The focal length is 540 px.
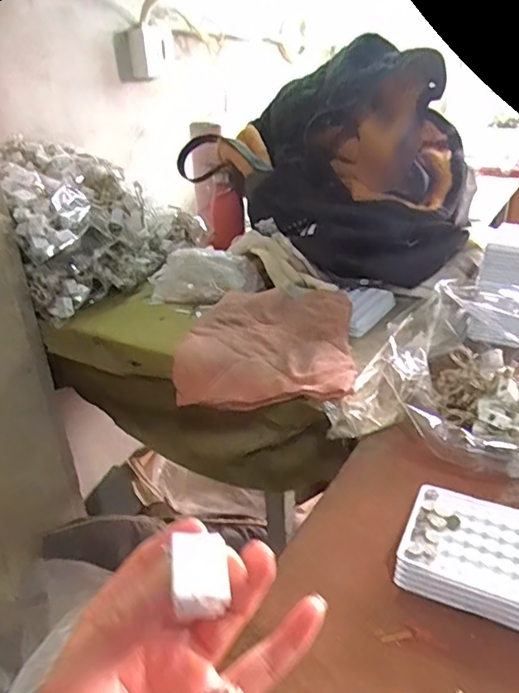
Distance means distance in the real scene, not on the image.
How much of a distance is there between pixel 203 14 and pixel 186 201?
1.347 ft

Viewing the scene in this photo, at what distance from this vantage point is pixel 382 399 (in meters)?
0.638

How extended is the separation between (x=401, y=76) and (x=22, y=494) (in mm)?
805

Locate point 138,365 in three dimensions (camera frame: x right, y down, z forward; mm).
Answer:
(-153, 24, 686)

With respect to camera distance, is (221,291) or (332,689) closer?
(332,689)

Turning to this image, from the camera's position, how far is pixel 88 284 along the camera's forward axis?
2.525 ft

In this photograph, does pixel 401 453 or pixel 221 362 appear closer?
pixel 401 453

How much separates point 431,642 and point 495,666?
0.039 meters

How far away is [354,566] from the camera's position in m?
0.418

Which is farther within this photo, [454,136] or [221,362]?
[454,136]

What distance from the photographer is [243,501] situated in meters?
1.234

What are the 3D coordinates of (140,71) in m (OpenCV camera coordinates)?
(-0.239, -0.549, 1.089)

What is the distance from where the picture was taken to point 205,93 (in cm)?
127.5

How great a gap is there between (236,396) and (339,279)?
12.13 inches

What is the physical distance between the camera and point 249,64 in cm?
140.3

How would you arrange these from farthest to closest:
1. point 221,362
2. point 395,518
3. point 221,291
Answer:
1. point 221,291
2. point 221,362
3. point 395,518

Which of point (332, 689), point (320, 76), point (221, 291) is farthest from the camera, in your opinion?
point (320, 76)

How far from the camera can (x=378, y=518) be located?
18.29 inches

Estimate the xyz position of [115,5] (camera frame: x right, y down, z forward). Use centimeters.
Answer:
(-26.7, -63.0, 100.6)

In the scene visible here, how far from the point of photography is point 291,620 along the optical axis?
236 mm

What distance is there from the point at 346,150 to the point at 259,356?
0.388 meters

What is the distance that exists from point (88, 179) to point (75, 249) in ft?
0.461

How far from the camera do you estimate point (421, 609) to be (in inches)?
15.14
